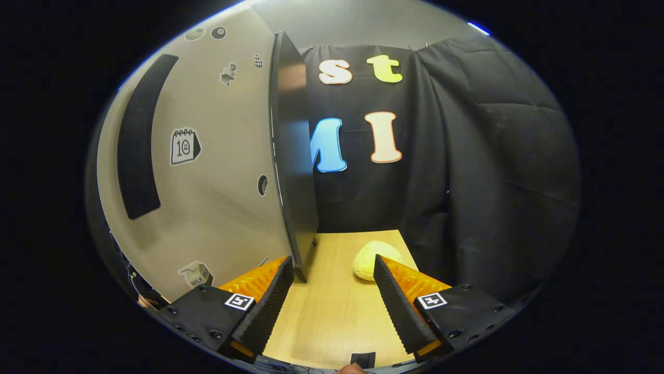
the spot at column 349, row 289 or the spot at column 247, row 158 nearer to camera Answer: The spot at column 247, row 158 is closer to the camera.
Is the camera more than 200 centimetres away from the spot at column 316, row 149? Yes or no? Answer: No
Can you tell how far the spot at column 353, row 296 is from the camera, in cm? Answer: That's 39.8 centimetres.
